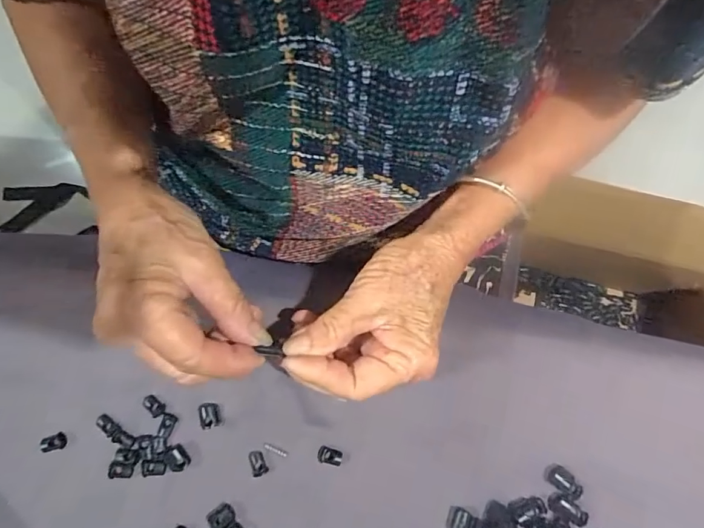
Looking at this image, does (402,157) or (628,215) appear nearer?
(402,157)

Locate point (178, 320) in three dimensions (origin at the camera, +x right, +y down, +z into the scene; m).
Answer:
(-0.083, 0.027, 0.222)

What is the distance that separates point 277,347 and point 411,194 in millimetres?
120

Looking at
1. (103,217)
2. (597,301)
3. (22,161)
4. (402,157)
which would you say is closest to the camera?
(103,217)

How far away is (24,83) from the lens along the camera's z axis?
1.038m

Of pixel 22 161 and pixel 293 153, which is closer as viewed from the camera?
pixel 293 153

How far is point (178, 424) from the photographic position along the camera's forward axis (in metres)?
0.303

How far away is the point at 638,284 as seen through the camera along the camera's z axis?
0.762m

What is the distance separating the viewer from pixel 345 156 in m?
0.277

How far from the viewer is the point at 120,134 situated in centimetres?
25.8

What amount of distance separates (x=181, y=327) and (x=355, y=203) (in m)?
0.140

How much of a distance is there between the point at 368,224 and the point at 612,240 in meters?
0.420

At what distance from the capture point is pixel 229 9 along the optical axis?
190 millimetres

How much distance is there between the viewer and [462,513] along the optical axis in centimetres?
29.2

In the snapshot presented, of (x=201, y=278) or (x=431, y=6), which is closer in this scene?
(x=431, y=6)

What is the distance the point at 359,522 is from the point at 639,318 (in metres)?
0.560

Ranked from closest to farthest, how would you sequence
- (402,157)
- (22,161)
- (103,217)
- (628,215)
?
1. (103,217)
2. (402,157)
3. (628,215)
4. (22,161)

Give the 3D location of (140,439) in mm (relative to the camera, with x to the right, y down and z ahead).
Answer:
(-135, 112, 297)

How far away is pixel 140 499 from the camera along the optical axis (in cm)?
29.4

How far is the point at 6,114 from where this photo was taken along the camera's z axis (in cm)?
98.3

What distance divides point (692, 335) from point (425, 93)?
69.8 centimetres

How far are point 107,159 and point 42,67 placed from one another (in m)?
0.094

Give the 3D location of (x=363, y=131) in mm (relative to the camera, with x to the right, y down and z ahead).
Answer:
(6, -72, 252)
